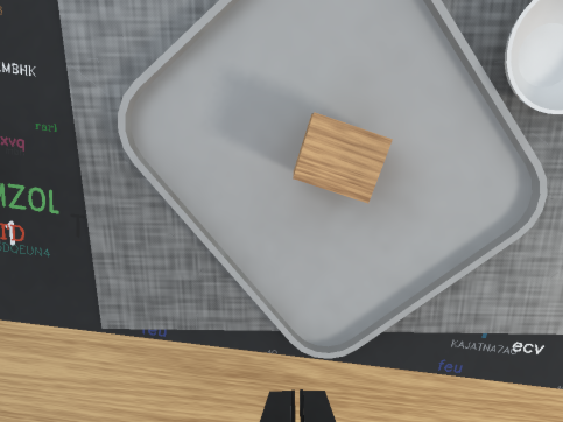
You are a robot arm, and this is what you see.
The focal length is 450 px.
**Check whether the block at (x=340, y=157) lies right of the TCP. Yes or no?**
yes

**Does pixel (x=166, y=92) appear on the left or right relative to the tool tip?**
Pixel (x=166, y=92)? left.

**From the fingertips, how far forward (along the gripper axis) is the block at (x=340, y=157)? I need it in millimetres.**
241 millimetres forward.

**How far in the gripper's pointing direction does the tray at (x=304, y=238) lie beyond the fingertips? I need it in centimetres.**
Around 30.1 centimetres to go.

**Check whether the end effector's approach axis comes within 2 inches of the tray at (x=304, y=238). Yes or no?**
yes

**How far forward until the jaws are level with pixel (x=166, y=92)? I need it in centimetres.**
That'd be 30.4 centimetres.

